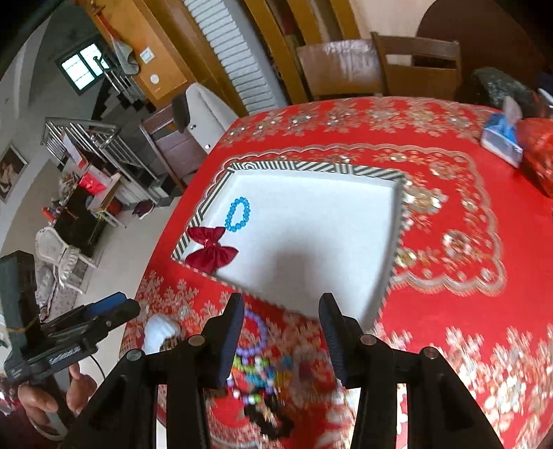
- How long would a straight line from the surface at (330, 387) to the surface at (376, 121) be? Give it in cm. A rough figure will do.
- They're about 51 centimeters apart.
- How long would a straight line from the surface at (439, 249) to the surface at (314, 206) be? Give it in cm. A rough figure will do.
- They're about 20 centimeters apart.
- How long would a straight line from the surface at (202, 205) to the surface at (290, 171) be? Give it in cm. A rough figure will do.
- They're about 17 centimeters apart.
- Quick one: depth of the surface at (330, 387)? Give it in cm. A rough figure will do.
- Depth: 18 centimeters.
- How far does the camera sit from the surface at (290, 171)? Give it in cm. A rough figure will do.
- Close to 38 centimeters.
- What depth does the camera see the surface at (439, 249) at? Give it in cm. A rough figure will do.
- Roughly 22 centimeters.
